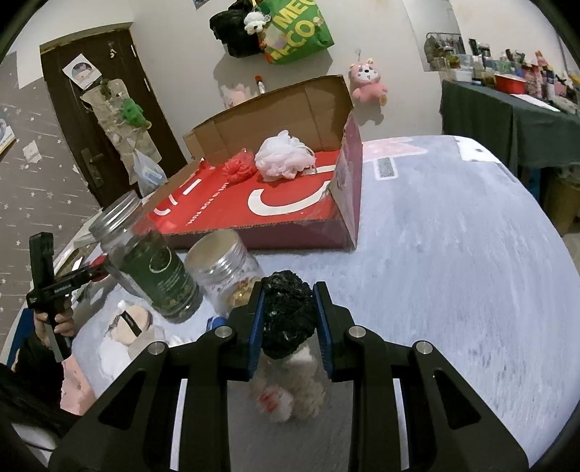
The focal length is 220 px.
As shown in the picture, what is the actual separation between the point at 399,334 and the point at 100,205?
4.732ft

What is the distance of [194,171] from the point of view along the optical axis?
46.3 centimetres

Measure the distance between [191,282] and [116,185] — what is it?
1.328 m

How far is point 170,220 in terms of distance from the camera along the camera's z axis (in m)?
0.373

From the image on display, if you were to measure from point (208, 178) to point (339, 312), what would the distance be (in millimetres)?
457

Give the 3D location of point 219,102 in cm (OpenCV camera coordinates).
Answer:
(-45.3, -84.2, 124.4)

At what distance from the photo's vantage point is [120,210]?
0.139m

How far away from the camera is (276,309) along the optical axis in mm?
101

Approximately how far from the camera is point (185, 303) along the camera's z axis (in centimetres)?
19.3

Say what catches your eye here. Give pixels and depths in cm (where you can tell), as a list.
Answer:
- small cream plush toy [308,392]: 11.3 cm
- clear jar [225,269]

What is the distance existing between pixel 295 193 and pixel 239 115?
0.228 m

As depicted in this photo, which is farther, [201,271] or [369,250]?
[369,250]

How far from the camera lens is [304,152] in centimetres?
33.9

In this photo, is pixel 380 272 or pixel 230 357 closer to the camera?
pixel 230 357

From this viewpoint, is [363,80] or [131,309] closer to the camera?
[131,309]

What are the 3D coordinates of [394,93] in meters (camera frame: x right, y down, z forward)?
(0.568, -0.732, 0.932)

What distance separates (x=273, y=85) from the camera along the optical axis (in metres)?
1.094

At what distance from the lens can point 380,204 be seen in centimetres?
23.2
